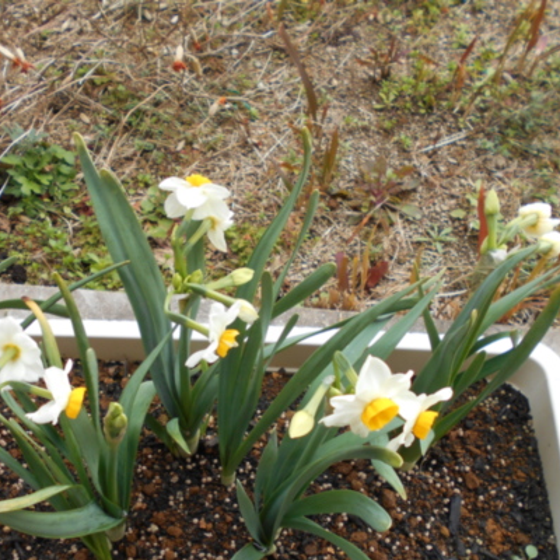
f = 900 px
From the camera's viewpoint, the closer of the narcissus flower near column 371, row 399 and the green strap-shaped leaf near column 44, row 520 is the narcissus flower.
The surface at column 163, row 465 is at a depth of 83.0cm.
The vector from the narcissus flower near column 371, row 399 to the green strap-shaped leaf near column 44, row 520 has a length of 24.7cm.
The camera depth at the surface at column 549, row 497 is 82.2cm.
The vector from the surface at column 529, row 401 to the surface at column 444, row 536 has a length of 16.9cm.
Looking through the camera, the surface at column 529, row 401 is about 87.4cm away.
Along the camera's viewing axis, the surface at column 444, row 536 is 80.5cm out.
